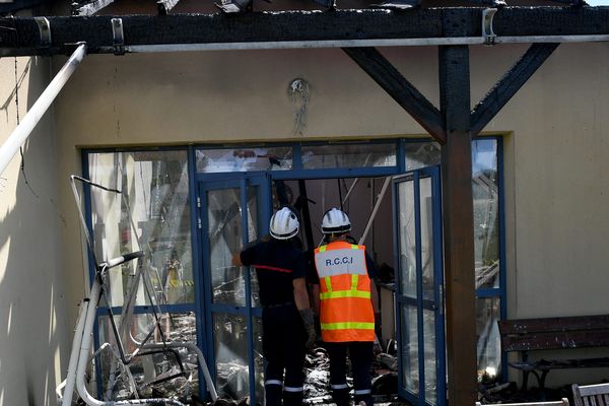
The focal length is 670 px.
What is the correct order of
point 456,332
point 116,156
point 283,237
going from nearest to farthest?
point 456,332, point 283,237, point 116,156

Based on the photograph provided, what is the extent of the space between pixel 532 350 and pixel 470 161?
2.83 metres

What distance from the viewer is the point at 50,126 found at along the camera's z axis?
5570 mm

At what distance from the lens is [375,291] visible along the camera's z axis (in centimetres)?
516

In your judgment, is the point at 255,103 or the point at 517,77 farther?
the point at 255,103

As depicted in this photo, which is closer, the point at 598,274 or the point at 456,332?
the point at 456,332

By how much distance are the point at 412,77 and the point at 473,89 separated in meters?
0.56

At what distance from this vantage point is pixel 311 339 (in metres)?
5.02

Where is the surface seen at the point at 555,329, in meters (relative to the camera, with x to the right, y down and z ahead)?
(2.23, 1.12, 5.98)

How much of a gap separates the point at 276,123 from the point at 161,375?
2428mm

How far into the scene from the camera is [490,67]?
5.96 metres

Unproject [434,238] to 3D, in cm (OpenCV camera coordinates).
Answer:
(98, 26, 508)

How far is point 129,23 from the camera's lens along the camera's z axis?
12.4ft

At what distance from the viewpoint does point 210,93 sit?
5785 millimetres

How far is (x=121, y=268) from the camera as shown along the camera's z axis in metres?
5.97

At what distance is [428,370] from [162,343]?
218 centimetres

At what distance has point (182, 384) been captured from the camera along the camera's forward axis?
20.0 feet

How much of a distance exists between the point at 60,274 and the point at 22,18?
2.53 meters

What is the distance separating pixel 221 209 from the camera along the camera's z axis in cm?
580

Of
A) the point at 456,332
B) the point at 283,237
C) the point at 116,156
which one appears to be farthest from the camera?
the point at 116,156

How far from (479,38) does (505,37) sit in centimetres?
17

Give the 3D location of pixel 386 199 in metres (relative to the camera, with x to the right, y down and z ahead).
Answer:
(1.18, -0.05, 9.70)

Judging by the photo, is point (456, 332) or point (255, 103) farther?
point (255, 103)
